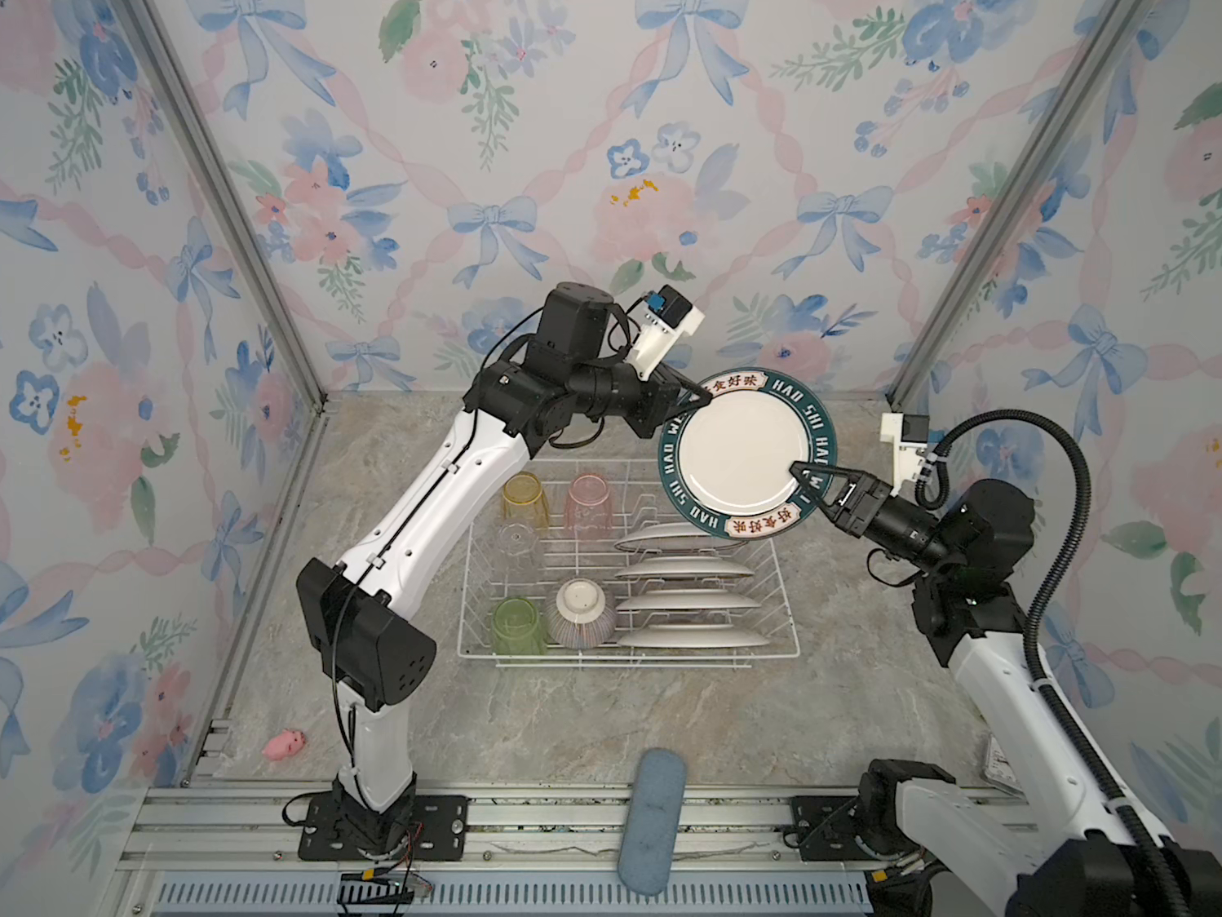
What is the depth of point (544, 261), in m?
1.038
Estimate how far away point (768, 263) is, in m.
1.045
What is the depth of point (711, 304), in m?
1.113
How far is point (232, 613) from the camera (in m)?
0.979
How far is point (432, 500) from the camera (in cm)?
49.7
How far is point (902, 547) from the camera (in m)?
0.638
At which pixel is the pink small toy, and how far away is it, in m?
(285, 739), 0.810 m
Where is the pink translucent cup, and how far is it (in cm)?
(586, 517), 95.9 cm
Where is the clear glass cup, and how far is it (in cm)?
(515, 550), 86.4 cm
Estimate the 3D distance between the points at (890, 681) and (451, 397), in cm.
90.1
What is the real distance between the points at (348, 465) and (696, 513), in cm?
69.3
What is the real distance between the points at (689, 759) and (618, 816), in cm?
11.7
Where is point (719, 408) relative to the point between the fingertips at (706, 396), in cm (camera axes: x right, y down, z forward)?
1.6, 1.3, 0.1
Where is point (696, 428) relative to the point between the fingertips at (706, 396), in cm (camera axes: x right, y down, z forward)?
-1.1, 3.7, 0.0
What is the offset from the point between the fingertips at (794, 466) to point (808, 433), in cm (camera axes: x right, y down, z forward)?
1.2, -3.7, -1.2
